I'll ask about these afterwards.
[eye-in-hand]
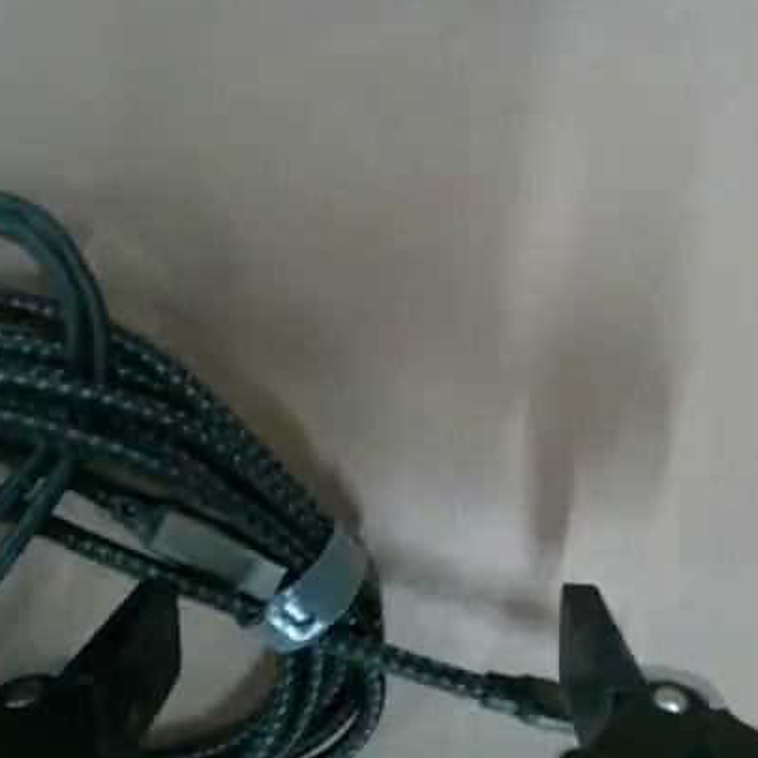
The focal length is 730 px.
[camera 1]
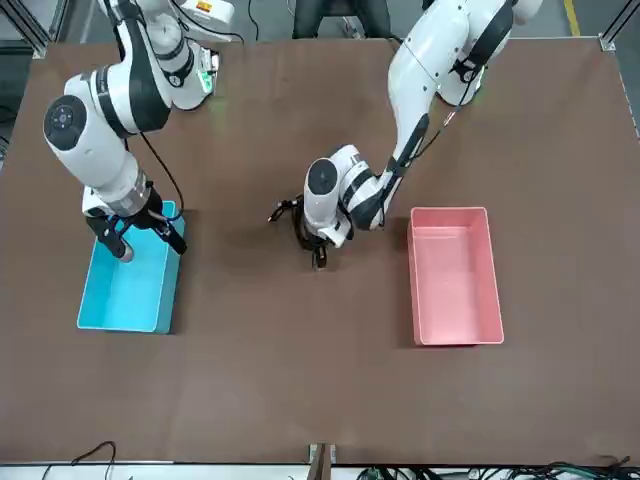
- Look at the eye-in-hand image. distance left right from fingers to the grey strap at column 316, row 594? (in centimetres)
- Something like 1.1 centimeters to the left.
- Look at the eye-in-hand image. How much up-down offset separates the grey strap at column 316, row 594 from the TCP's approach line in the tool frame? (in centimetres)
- Jog 0.5 centimeters up.
